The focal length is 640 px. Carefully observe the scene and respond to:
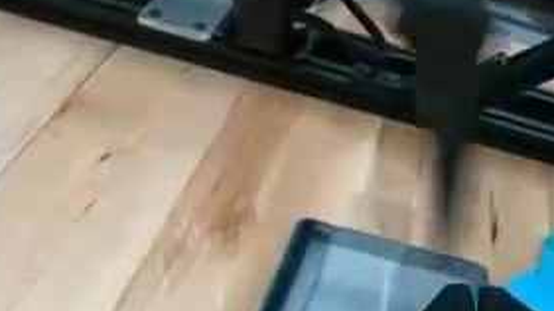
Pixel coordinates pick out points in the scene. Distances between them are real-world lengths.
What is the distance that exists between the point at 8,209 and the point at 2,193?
1.2cm

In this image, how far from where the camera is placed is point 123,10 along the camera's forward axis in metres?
0.491

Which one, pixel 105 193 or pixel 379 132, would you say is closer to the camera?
pixel 105 193

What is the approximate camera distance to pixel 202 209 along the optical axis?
0.368m

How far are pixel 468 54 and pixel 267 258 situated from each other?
7.93 inches

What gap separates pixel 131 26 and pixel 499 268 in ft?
0.983

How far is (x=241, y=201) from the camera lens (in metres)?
0.376

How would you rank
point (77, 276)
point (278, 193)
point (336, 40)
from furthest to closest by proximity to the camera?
point (336, 40)
point (278, 193)
point (77, 276)

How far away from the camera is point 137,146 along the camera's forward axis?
0.403 metres

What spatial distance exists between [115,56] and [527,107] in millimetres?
296

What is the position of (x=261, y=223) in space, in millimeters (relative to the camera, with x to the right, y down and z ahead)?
(-8, 38, 365)

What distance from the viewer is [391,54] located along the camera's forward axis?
0.471 meters

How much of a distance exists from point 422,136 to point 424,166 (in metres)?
0.033

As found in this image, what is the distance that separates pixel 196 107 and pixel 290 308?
0.561ft

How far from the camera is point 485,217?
38.9cm

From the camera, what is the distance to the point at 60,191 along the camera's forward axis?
367mm

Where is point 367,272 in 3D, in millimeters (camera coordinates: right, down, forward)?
(49, 63, 341)

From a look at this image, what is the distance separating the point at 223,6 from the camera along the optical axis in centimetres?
49.7

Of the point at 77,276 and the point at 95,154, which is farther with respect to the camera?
the point at 95,154

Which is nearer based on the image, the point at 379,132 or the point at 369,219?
the point at 369,219

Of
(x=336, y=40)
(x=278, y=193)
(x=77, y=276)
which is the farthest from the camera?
(x=336, y=40)

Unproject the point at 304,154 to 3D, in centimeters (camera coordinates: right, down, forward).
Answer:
(1.9, 0.0, 41.7)

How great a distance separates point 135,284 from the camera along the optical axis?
12.75 inches
